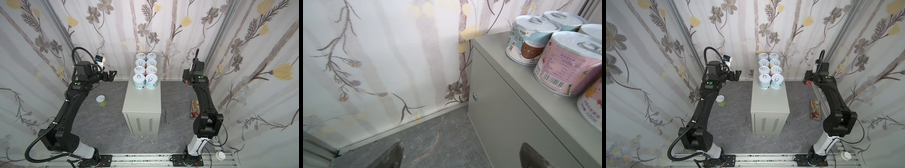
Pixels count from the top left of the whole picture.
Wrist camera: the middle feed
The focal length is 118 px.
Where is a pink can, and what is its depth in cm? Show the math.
Position in the image: (568, 66)
Edges: (560, 94), (590, 36)
Apparent size = √((590 - 560)² + (94 - 36)²) = 65 px
Physical size ≈ 9.2 cm
Depth = focal length × physical size / apparent size = 118 × 9.2 / 65 = 16.7 cm
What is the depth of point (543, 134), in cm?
17.3
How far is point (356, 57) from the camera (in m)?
0.31
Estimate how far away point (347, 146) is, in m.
0.46
